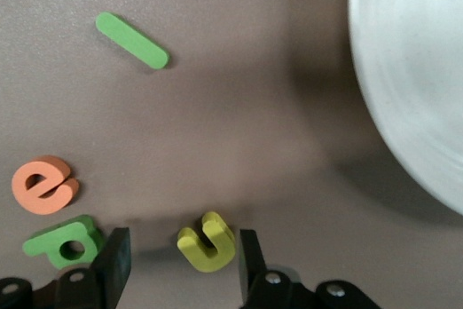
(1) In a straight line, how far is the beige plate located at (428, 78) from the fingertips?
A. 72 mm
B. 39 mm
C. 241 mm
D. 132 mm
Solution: D.
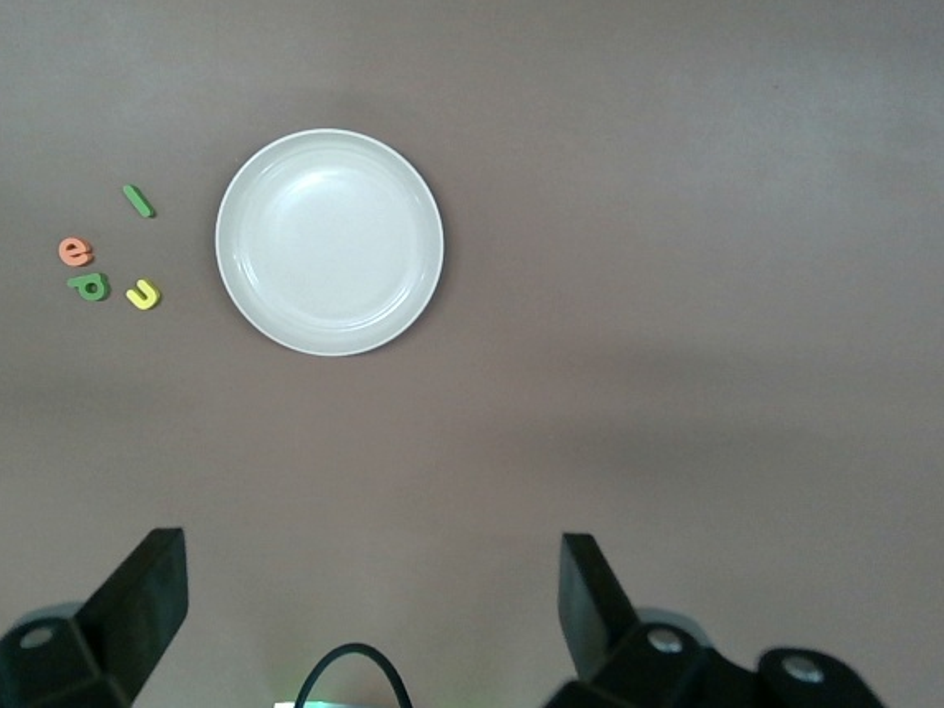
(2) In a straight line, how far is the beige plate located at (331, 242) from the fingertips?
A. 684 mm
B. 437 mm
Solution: B.
